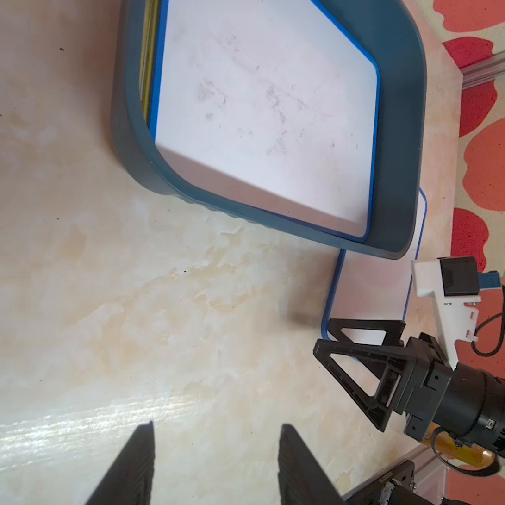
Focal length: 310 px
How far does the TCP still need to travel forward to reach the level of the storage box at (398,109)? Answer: Approximately 35.5 cm.
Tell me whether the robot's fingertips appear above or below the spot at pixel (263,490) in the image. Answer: Above.
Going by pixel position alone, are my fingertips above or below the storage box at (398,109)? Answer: Below.
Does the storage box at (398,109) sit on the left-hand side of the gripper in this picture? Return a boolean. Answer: False
